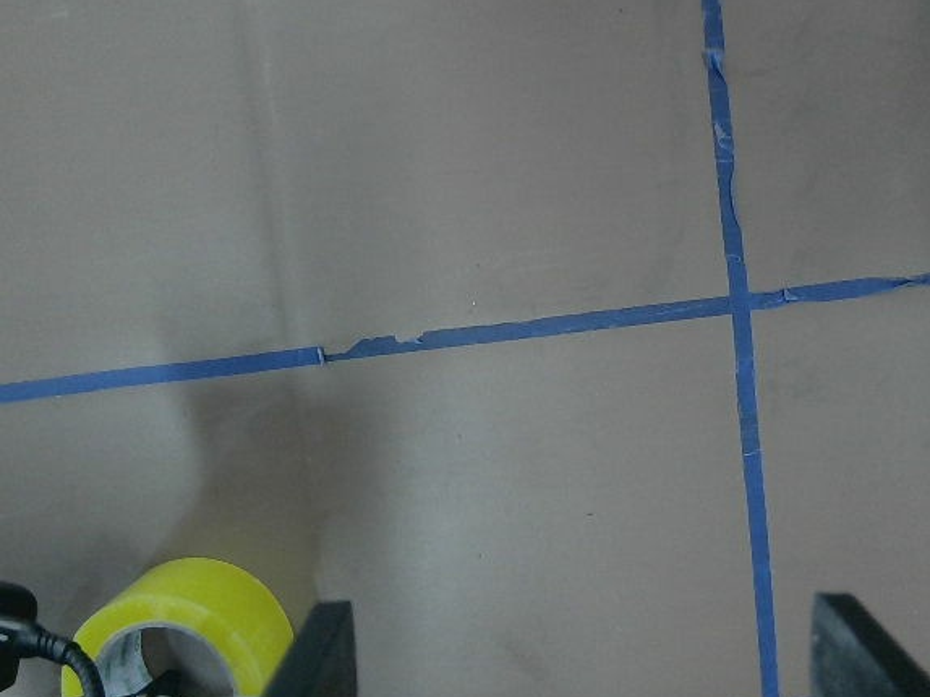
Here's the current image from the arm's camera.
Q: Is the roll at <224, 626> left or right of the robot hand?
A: left
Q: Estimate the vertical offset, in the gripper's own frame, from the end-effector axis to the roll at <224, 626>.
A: down by 10.8 cm
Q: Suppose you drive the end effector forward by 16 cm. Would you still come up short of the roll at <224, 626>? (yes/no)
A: yes
